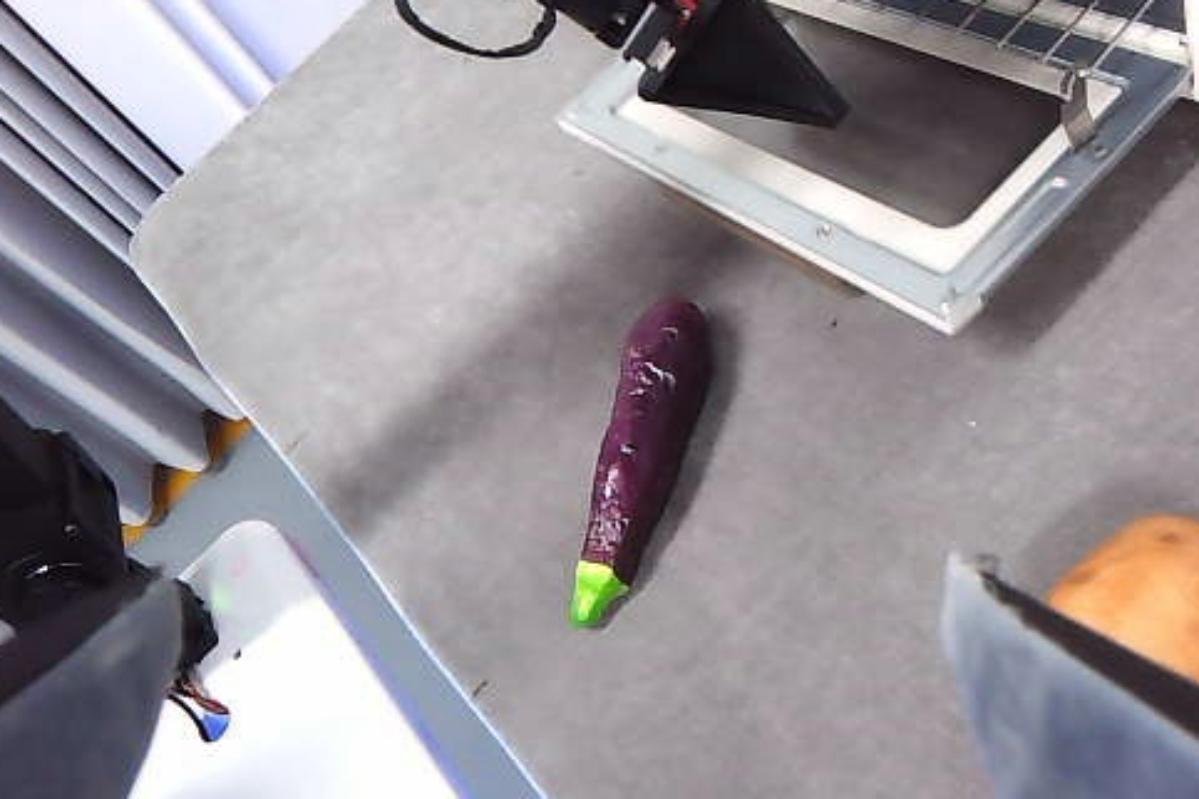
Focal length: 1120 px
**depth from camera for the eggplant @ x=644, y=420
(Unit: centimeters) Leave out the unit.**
53.4

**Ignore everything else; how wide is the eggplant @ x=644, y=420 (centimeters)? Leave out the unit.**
3.9

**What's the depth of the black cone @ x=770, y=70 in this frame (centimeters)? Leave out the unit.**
46.8

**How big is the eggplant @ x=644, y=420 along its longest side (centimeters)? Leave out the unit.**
16.2

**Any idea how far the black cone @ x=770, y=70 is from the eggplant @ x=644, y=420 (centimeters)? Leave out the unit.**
17.0

